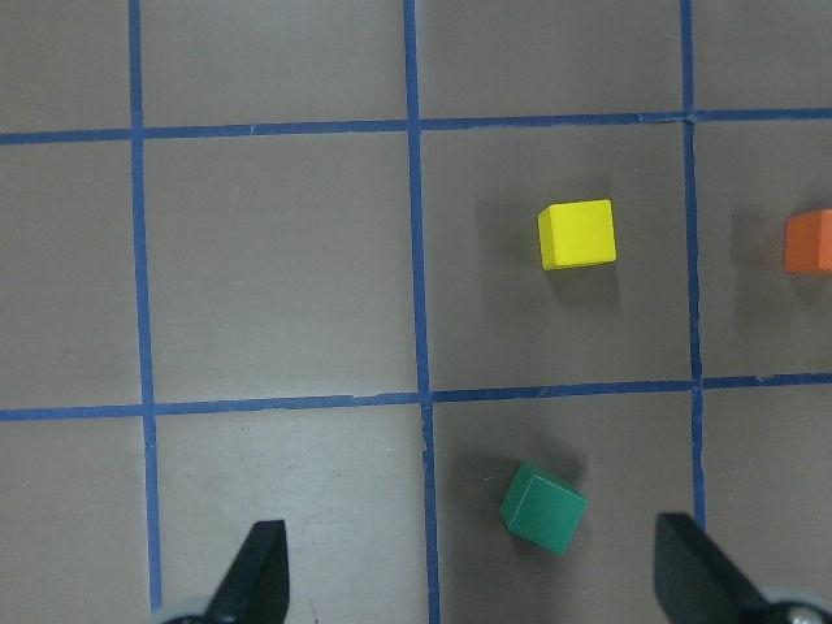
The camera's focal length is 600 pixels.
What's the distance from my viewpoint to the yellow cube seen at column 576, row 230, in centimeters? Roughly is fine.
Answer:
It's roughly 48cm from the lens.
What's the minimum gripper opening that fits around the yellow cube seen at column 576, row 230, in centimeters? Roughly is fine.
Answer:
I'd estimate 6cm.
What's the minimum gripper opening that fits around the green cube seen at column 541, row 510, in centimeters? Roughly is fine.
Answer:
About 6cm across.
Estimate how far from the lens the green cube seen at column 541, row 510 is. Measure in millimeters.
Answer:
Approximately 479mm.
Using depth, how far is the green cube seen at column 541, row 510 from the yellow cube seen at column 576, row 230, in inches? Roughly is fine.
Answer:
I'd say 9in.
